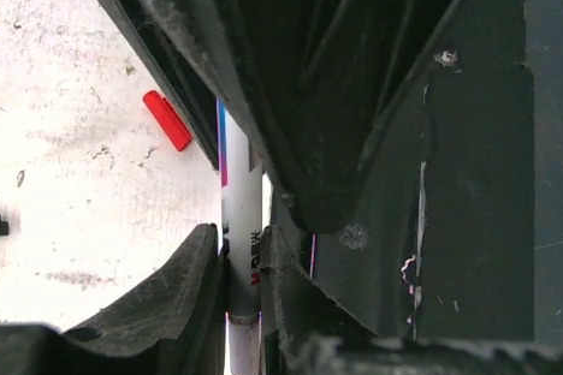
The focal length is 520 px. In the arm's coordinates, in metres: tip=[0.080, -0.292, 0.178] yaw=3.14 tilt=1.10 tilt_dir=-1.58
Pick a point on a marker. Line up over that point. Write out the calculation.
Marker: at (238, 161)
Spot straight below the gripper: (241, 236)
Offset right in the picture ≈ 0.000 m
Offset up in the picture ≈ 0.014 m
Picture right, in the arm's axes = (cos(yaw), sin(yaw)) = (cos(3.14), sin(3.14)) = (-1.000, 0.002)
Picture up, in the arm's axes = (-sin(yaw), cos(yaw)) = (-0.002, -1.000)
Move = offset right × picture right + offset up × picture up = 0.000 × (-1.000, 0.002) + 0.014 × (-0.002, -1.000) = (0.000, -0.014) m
New position = tip + move = (0.080, -0.292) + (0.000, -0.014) = (0.080, -0.306) m
Length of the move = √(0.000² + (-0.014)²) = 0.014 m
Lined up already (within 0.02 m)? 0.014 < 0.02, so yes
